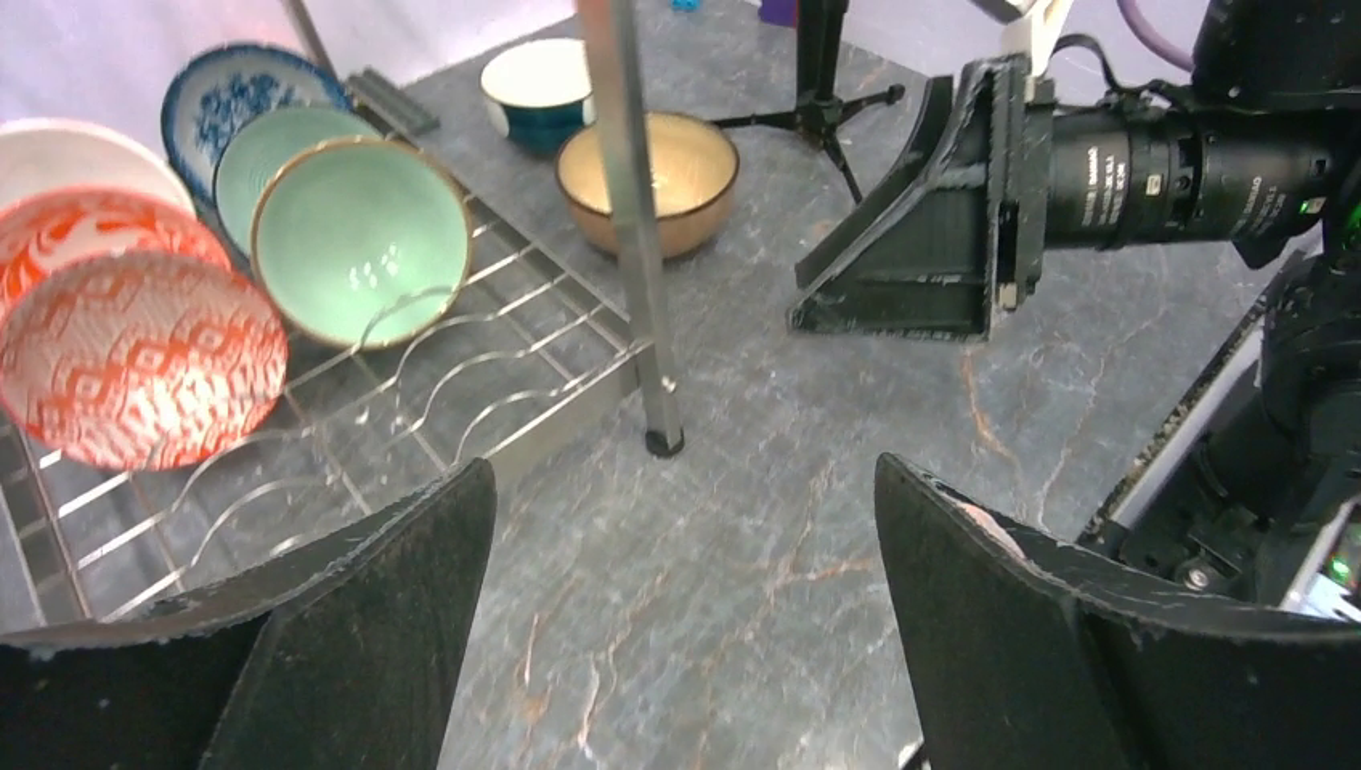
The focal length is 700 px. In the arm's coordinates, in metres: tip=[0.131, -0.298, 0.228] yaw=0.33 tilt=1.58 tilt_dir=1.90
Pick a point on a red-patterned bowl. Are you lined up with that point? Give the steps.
Red-patterned bowl: pixel (143, 344)
Going straight down, the gripper lands at: (689, 733)
Error right in the picture: about -0.295 m
Error up in the picture: about 0.177 m
Picture right, in the arm's axes = (cos(yaw), sin(yaw)) = (cos(0.33), sin(0.33)) = (0.946, 0.324)
Picture up, in the arm's axes = (-sin(yaw), cos(yaw)) = (-0.324, 0.946)
Move = error right * picture right + error up * picture up = -0.295 * (0.946, 0.324) + 0.177 * (-0.324, 0.946) = (-0.336, 0.072) m
New position = tip + move = (0.131, -0.298) + (-0.336, 0.072) = (-0.205, -0.226) m
Distance to move = sqrt((-0.336)^2 + 0.072^2) = 0.344 m
Lined up (within 0.02 m)? 0.344 >= 0.02, so no
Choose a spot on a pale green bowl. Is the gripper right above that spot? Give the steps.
Pale green bowl: pixel (361, 231)
Going straight down, the gripper lands at: (689, 733)
Error right in the picture: about -0.193 m
Error up in the picture: about 0.252 m
Picture right, in the arm's axes = (cos(yaw), sin(yaw)) = (cos(0.33), sin(0.33)) = (0.946, 0.324)
Picture up, in the arm's axes = (-sin(yaw), cos(yaw)) = (-0.324, 0.946)
Move = error right * picture right + error up * picture up = -0.193 * (0.946, 0.324) + 0.252 * (-0.324, 0.946) = (-0.264, 0.176) m
New position = tip + move = (0.131, -0.298) + (-0.264, 0.176) = (-0.133, -0.122) m
Distance to move = sqrt((-0.264)^2 + 0.176^2) = 0.317 m
Lined up (within 0.02 m)? 0.317 >= 0.02, so no
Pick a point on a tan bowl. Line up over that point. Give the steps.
Tan bowl: pixel (692, 153)
Going straight down, the gripper lands at: (689, 733)
Error right in the picture: about 0.004 m
Error up in the picture: about 0.392 m
Picture right, in the arm's axes = (cos(yaw), sin(yaw)) = (cos(0.33), sin(0.33)) = (0.946, 0.324)
Picture up, in the arm's axes = (-sin(yaw), cos(yaw)) = (-0.324, 0.946)
Move = error right * picture right + error up * picture up = 0.004 * (0.946, 0.324) + 0.392 * (-0.324, 0.946) = (-0.123, 0.372) m
New position = tip + move = (0.131, -0.298) + (-0.123, 0.372) = (0.008, 0.074) m
Distance to move = sqrt((-0.123)^2 + 0.372^2) = 0.392 m
Lined up before moving (within 0.02 m)? 0.392 >= 0.02, so no
